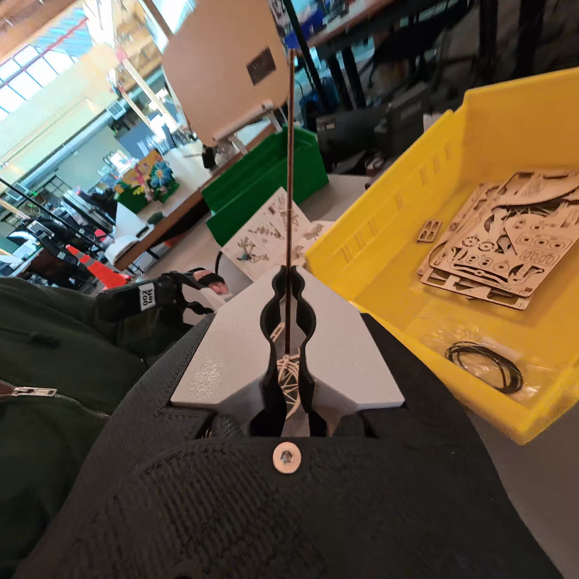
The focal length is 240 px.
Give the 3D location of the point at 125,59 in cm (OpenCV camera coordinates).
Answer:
(-307.7, -432.4, 456.8)

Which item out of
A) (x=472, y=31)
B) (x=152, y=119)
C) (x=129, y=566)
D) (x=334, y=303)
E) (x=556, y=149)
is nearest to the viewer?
(x=129, y=566)

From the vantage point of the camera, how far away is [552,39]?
4.874 feet

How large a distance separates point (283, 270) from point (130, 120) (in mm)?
6612

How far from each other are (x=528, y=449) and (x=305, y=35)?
283.2 centimetres

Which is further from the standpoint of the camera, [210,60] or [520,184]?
[210,60]

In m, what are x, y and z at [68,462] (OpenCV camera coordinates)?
(-0.235, 0.185, 0.259)

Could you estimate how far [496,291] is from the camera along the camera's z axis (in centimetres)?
22.7

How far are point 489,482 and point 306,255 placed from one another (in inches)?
8.96

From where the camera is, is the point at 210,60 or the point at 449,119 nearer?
the point at 449,119

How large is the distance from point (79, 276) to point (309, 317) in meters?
5.303

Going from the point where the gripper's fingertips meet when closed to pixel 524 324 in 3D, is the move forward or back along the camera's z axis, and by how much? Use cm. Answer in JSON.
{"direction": "forward", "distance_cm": 5.7}

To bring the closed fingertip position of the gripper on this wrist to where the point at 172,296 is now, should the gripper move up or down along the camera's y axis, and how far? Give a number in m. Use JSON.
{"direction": "down", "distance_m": 0.025}

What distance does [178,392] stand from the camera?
0.221 feet

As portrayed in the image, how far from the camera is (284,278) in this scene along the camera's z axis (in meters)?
0.125

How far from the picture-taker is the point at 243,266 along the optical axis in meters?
0.447

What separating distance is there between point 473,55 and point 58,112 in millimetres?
6126

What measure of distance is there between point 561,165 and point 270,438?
1.323ft

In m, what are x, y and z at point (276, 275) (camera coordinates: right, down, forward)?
(-0.007, -0.007, 0.121)

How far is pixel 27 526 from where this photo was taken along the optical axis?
218 millimetres

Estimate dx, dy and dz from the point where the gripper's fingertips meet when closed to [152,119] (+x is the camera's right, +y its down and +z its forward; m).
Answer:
(-2.803, -3.461, 4.805)

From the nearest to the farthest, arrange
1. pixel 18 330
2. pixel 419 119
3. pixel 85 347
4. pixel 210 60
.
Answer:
pixel 18 330 → pixel 85 347 → pixel 419 119 → pixel 210 60

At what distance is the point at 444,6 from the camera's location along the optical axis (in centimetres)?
164.0

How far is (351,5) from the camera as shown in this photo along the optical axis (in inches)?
71.22

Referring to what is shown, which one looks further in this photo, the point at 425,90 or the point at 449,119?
the point at 425,90

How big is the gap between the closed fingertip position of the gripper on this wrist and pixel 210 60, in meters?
0.704

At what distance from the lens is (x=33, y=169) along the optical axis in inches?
169.42
